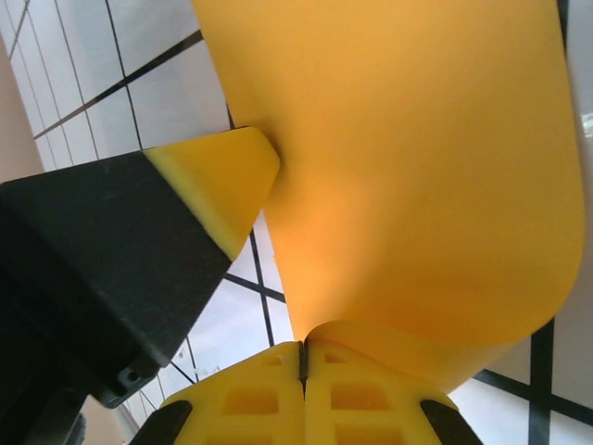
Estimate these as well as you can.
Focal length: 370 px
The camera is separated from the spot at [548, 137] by 63 mm.
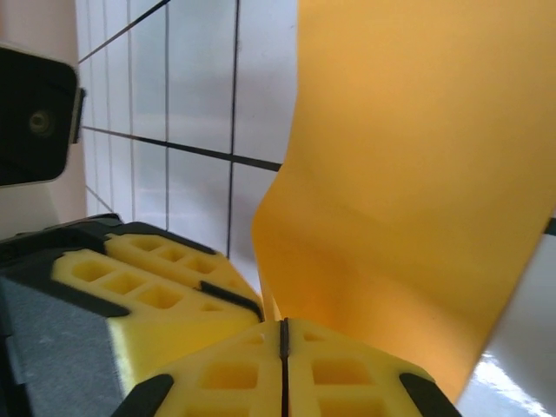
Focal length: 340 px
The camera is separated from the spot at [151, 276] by 105 mm.
